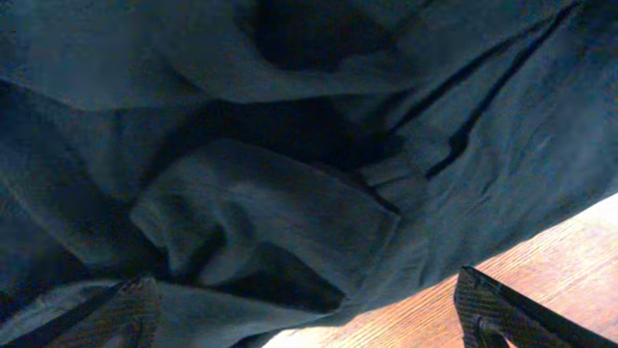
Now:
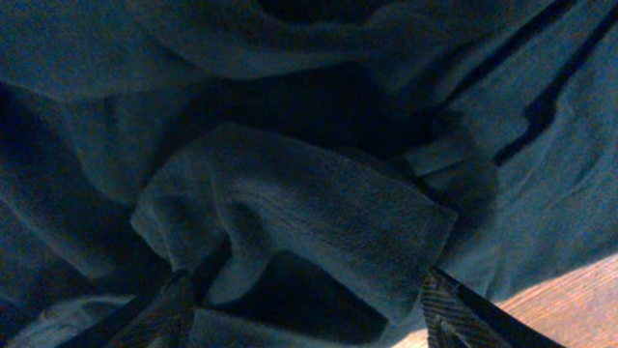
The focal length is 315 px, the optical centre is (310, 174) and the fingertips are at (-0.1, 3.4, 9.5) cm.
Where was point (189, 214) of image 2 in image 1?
[187, 210]
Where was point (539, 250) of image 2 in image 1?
[459, 245]
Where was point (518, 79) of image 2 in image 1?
[444, 116]
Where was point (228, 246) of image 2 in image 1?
[221, 236]
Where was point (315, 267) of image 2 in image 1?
[289, 254]
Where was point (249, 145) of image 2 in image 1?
[243, 154]
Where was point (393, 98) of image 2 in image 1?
[352, 124]
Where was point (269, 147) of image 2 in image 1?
[259, 156]
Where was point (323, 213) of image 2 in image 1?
[301, 212]
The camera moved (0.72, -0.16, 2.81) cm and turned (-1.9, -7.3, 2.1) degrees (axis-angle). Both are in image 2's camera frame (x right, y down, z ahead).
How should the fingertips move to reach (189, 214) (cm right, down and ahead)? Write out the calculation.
In image 1: (187, 210)
Lens distortion: small
Without the rotation = (187, 210) rotated by (1.9, 7.3, -2.1) degrees = (233, 202)
Parallax in x = 233 - 189 = 44 px
Pixels from centre = 233 - 310 = -77 px
Depth = (focal length × move right - pixels from centre × move ahead) / parallax = (315 × 0.72 - (-77) × 2.81) / 44 = (226.8 - (-216.37)) / 44 = 443.17 / 44 = 10.1 cm
Right of the camera = (x - centre x) × depth / focal length = (189 - 310) × 10.1 / 315 = -3.9 cm
Down from the camera = (y - centre y) × depth / focal length = (214 - 174) × 10.1 / 315 = 1.3 cm
Offset = (right, down, depth) - fingertips = (-3.9, 1.3, 10.1) - (-0.1, 3.4, 9.5) = (-3.8, -2.1, 0.6) cm
Between the fingers? maybe
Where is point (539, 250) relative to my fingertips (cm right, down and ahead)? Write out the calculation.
In image 1: (459, 245)
Lens distortion: small, but the point shifts too little to triangulate reliably
Depth ≈ 12.2 cm
Right of the camera = (x - centre x) × depth / focal length = (539 - 310) × 12.2 / 315 = 8.9 cm
Down from the camera = (y - centre y) × depth / focal length = (250 - 174) × 12.2 / 315 = 2.9 cm
Offset = (right, down, depth) - fingertips = (8.9, 2.9, 12.2) - (-0.1, 3.4, 9.5) = (9.0, -0.5, 2.7) cm
Between the fingers? no
